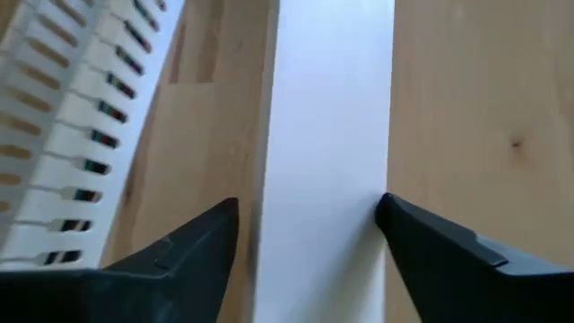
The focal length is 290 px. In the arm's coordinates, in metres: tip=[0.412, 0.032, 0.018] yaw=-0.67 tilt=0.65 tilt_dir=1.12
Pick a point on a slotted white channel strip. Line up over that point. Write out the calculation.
Slotted white channel strip: pixel (66, 214)
Where the gripper would land: (315, 211)
Gap right in the picture ≈ -0.115 m
Gap up in the picture ≈ 0.001 m
Picture right, in the arm's axes = (cos(yaw), sin(yaw)) = (cos(-0.67), sin(-0.67)) = (0.784, -0.621)
Picture up, in the arm's axes = (-sin(yaw), cos(yaw)) = (0.621, 0.784)
Move = gap right · picture right + gap up · picture up = -0.115 · (0.784, -0.621) + 0.001 · (0.621, 0.784) = (-0.090, 0.072) m
Goal = tip + move = (0.412, 0.032) + (-0.090, 0.072) = (0.322, 0.104) m
Length of the move = √((-0.090)² + 0.072²) = 0.115 m
Already lined up (within 0.02 m)? 0.115 ≥ 0.02, so no
